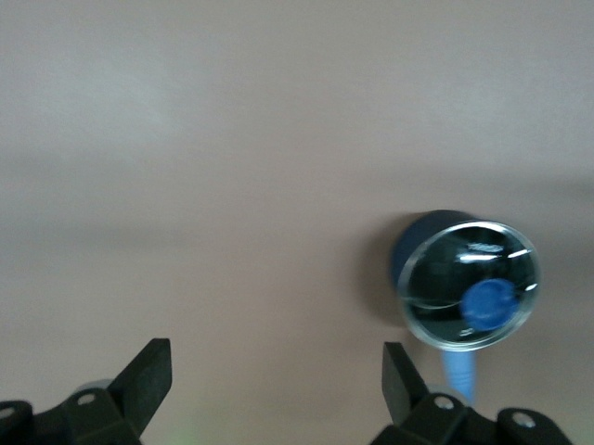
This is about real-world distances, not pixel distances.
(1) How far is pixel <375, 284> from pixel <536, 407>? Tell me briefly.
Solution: Somewhere around 35.7 centimetres.
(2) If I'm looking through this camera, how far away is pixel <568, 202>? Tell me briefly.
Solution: Looks like 50.7 centimetres.
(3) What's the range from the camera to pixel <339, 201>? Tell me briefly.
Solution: Its depth is about 49.7 centimetres.
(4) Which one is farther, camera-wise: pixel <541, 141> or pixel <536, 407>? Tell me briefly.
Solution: Pixel <536, 407> is more distant.
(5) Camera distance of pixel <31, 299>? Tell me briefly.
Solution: 51.9 centimetres, roughly.
